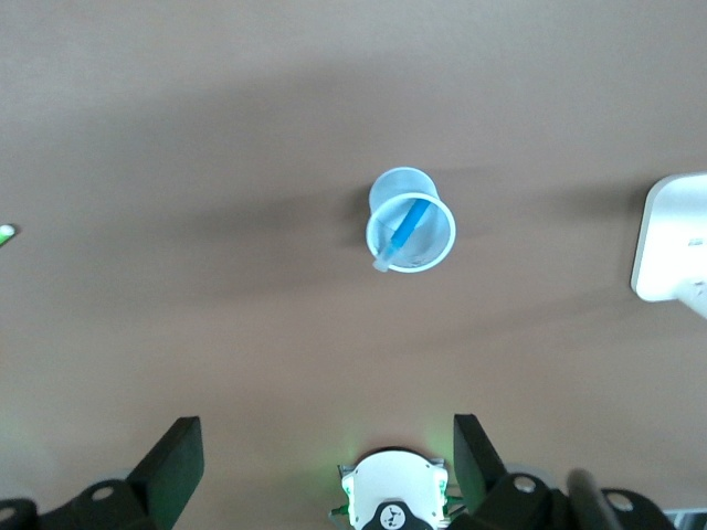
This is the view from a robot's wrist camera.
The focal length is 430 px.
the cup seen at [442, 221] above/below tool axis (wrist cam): 74mm up
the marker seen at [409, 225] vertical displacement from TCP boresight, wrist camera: 69mm up
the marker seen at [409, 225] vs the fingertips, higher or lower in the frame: Higher
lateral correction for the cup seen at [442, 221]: Right
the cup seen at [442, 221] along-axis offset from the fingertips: 309mm
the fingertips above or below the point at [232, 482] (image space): Above
